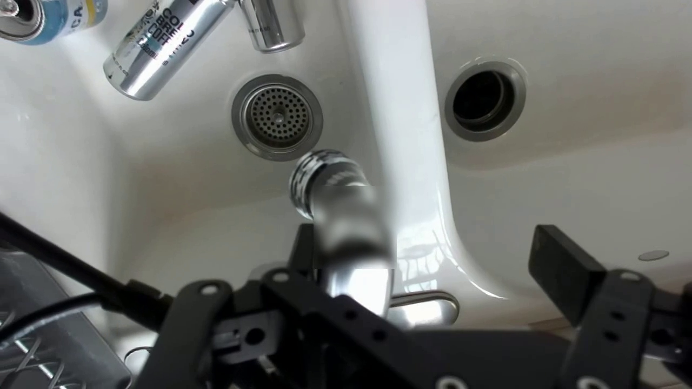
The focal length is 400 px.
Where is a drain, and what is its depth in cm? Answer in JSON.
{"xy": [274, 109], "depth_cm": 50.8}
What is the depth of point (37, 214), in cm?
35.7
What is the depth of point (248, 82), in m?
0.489
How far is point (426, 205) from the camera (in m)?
0.345
